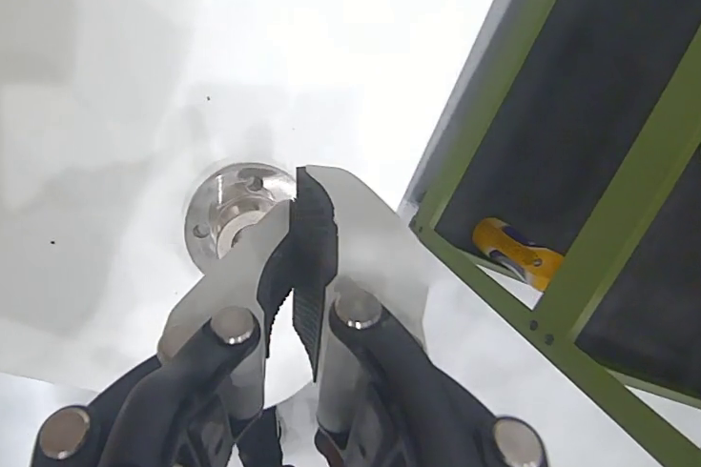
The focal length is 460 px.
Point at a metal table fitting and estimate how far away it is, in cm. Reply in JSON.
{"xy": [240, 213], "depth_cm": 18.0}
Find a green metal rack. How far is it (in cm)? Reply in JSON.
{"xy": [673, 128], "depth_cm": 41.3}
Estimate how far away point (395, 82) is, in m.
0.19
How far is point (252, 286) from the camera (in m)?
0.10
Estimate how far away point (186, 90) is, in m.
0.18
